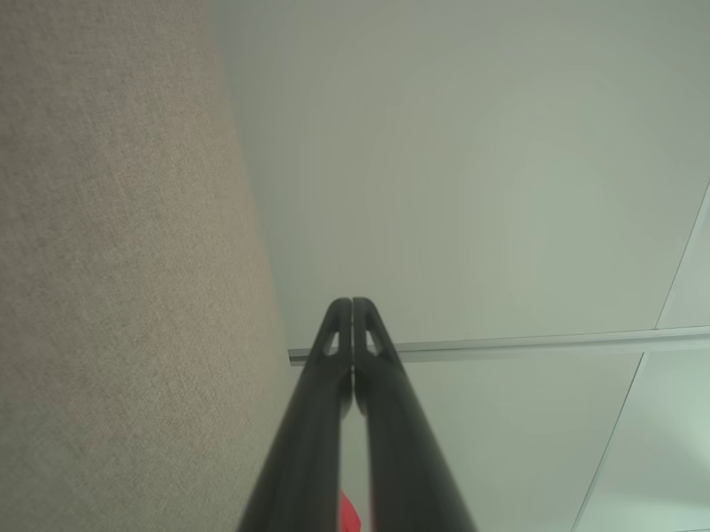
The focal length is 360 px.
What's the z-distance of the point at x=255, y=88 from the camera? Roughly 67.2 cm.
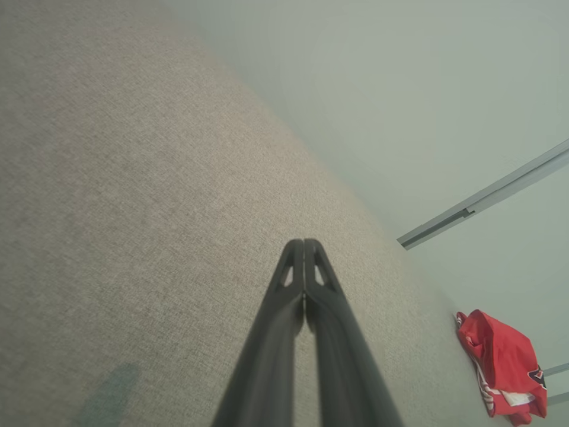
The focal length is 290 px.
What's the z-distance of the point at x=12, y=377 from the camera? Roughly 12.5 cm.
